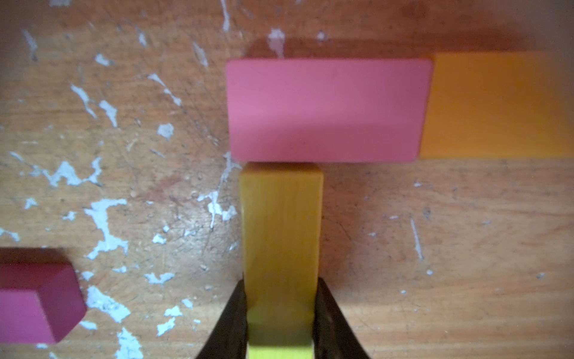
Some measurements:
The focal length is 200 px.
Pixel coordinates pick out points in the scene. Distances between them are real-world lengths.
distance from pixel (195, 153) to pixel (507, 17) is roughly 0.124 m
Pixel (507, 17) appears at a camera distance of 0.071 m.
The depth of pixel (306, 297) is 0.079 m.
